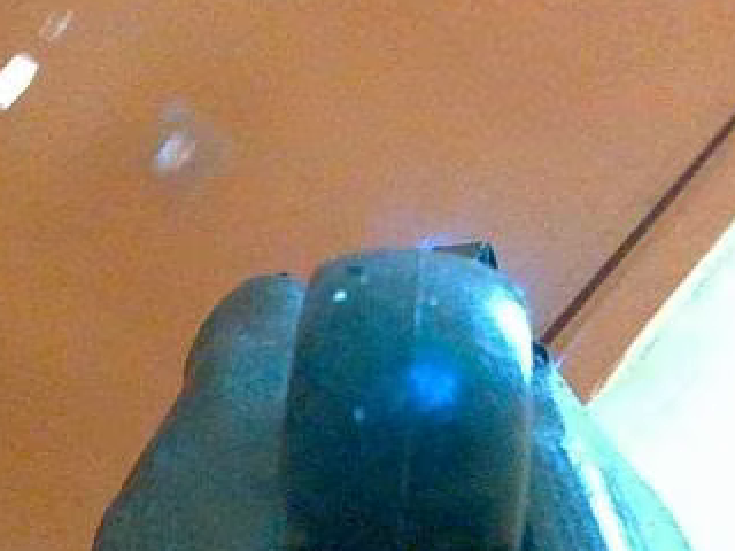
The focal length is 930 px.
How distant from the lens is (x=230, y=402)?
0.07 meters

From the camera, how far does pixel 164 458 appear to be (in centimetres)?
6.8

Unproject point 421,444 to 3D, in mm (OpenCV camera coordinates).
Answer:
(3, 10, 58)

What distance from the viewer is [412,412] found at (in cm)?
5.8

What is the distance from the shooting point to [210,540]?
0.06 meters

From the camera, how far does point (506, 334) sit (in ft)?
0.21

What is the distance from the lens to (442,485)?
0.06 meters

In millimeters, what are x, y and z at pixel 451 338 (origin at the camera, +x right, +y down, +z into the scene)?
(5, 4, 60)

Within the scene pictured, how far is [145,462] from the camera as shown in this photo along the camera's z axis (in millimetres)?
69

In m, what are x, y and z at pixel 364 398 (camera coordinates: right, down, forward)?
(0.000, 0.008, 0.058)

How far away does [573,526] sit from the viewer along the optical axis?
0.207 feet

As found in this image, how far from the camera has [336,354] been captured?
5.9 centimetres
